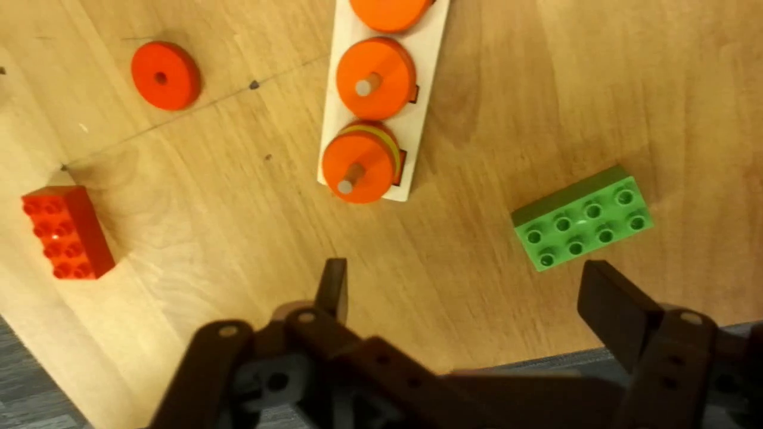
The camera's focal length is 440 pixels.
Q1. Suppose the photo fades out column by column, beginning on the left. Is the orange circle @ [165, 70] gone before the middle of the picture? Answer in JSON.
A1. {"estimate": "yes"}

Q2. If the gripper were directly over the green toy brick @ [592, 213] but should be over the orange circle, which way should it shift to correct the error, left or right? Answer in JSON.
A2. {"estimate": "left"}

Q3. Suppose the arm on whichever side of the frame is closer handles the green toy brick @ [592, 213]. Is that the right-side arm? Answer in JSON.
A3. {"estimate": "yes"}

